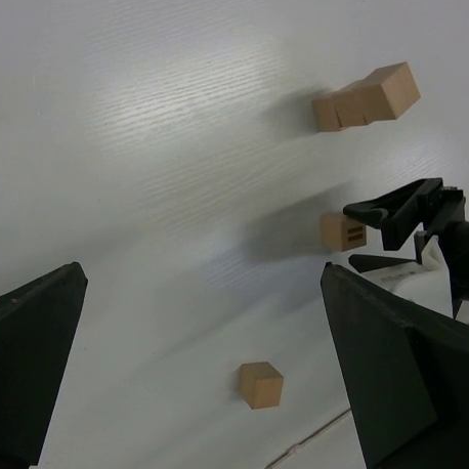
### If x runs from the photo's left edge rightward, is the small cube seen at x=261, y=382's x minus the plain cube seen at x=386, y=94's x positive?
No.

### Answer true or false: in the wrist camera view, the gripper is to the right of the plain cube seen at x=386, y=94.
False.

### To nudge the small cube seen at x=261, y=382 with the gripper, which way should the gripper head, left or right, from the camera's view?
Right.

